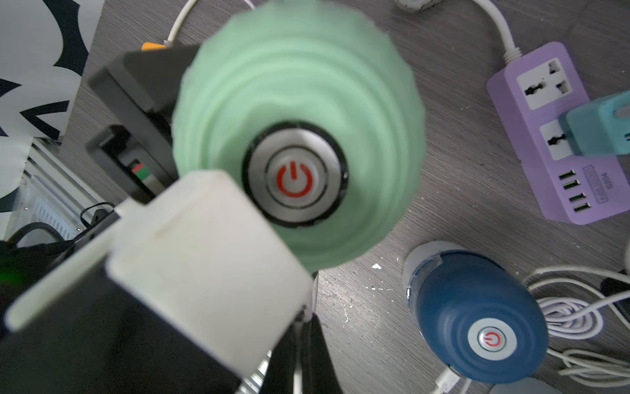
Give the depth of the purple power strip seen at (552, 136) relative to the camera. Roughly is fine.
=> 20 centimeters.
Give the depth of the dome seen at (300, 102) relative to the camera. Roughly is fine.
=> 5 centimeters.
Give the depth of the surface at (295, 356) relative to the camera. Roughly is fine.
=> 7 centimeters.
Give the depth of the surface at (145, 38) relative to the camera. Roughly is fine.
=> 36 centimeters.
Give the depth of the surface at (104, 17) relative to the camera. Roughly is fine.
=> 37 centimeters.
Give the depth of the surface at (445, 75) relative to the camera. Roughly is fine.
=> 25 centimeters.
